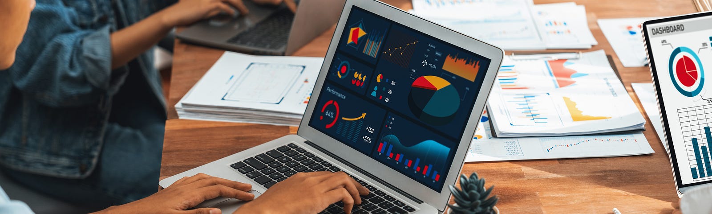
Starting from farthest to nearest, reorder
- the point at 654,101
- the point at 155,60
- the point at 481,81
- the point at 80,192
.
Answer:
the point at 155,60
the point at 80,192
the point at 654,101
the point at 481,81

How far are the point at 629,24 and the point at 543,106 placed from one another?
519 millimetres

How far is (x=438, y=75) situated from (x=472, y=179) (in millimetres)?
194

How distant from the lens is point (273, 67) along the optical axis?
1.19 m

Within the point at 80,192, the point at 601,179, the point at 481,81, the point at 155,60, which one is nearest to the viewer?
the point at 481,81

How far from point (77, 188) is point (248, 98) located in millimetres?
562

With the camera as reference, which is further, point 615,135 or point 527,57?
point 527,57

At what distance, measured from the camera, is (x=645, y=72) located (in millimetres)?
1135

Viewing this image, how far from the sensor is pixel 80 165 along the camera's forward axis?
1.27m

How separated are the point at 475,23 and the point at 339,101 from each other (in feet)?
2.03

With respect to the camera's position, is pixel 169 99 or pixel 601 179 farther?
pixel 169 99

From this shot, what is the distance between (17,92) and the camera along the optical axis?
126 cm

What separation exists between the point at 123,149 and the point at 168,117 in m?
0.32

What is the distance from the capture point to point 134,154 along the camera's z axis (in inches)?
51.1

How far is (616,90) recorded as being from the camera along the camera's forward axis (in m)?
1.05

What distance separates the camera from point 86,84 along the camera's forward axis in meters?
1.21

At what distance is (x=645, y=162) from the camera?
0.88 m

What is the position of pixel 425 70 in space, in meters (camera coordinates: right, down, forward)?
(0.10, -0.05, 0.77)

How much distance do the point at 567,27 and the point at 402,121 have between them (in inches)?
29.2

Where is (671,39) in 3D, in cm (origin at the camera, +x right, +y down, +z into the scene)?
(48, -10, 80)

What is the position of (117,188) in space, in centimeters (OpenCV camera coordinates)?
(-58, 20, 128)

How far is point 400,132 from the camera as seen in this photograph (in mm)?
789

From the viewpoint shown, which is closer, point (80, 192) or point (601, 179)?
point (601, 179)
